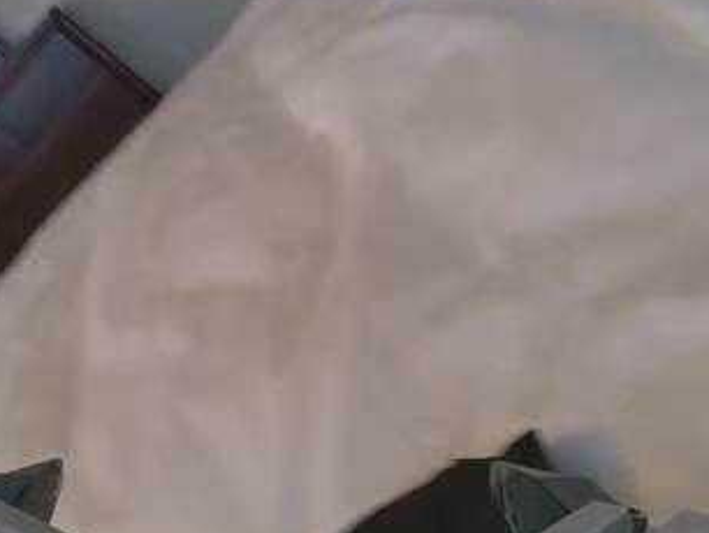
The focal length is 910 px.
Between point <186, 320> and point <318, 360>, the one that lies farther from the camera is point <186, 320>.
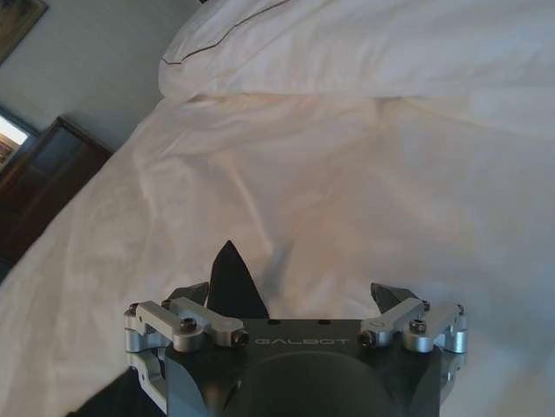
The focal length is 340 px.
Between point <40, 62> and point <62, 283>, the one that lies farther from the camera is point <40, 62>.
